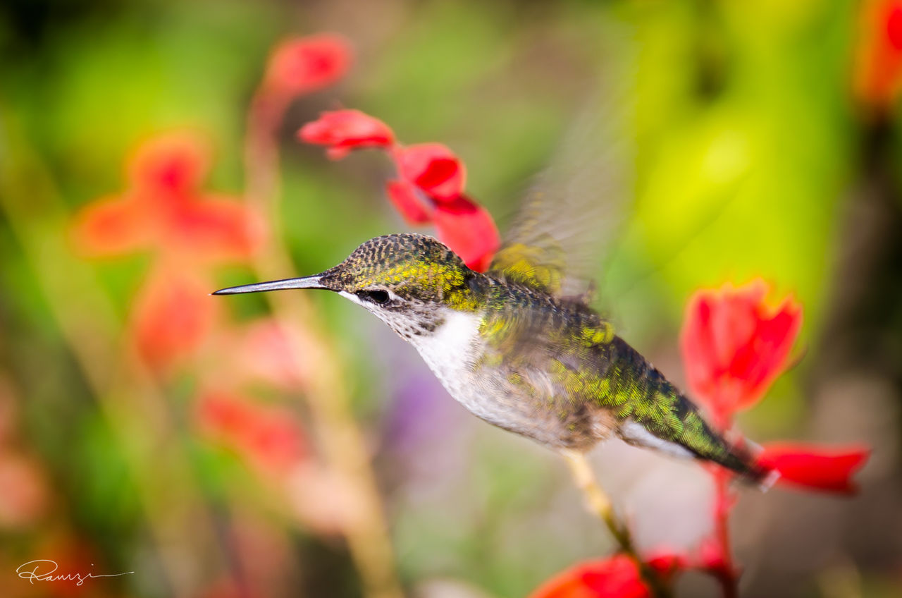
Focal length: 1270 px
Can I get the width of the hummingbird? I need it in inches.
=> 1.0 inches
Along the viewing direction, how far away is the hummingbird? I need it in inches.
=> 7.2 inches
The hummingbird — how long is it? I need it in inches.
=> 3.3 inches
